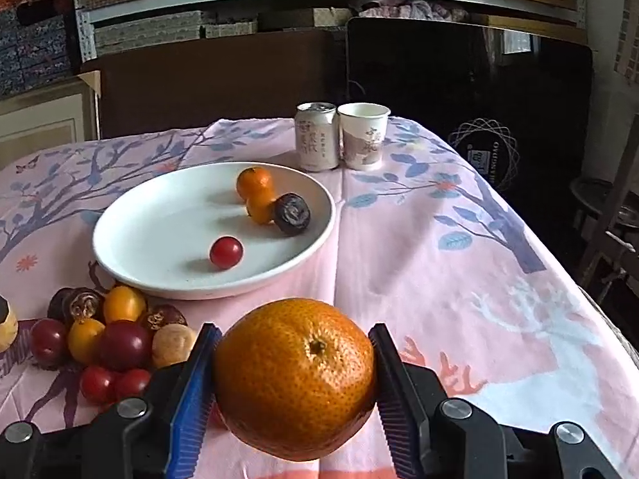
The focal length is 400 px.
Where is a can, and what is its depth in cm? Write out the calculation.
Position in the image: (316, 122)
Edges: (295, 138), (338, 135)
Apparent size = sqrt((338 - 295)**2 + (138 - 135)**2) = 43 px
Physical size ~ 6.0 cm
Distance = focal length * physical size / apparent size = 400 * 6.0 / 43 = 55.8 cm
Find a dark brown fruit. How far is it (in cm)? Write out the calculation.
Position in the image: (291, 211)
Edges: (291, 193), (291, 235)
Apparent size = 235 - 193 = 42 px
Physical size ~ 4.4 cm
Distance = focal length * physical size / apparent size = 400 * 4.4 / 42 = 41.9 cm
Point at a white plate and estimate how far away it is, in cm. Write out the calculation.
Position in the image: (156, 235)
Edges: (93, 250), (334, 210)
Apparent size = sqrt((334 - 93)**2 + (250 - 210)**2) = 244 px
Physical size ~ 24.7 cm
Distance = focal length * physical size / apparent size = 400 * 24.7 / 244 = 40.5 cm
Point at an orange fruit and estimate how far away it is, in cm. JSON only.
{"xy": [294, 368], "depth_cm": 8.9}
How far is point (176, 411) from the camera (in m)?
0.07
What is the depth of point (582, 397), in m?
0.21
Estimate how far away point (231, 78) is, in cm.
122.9
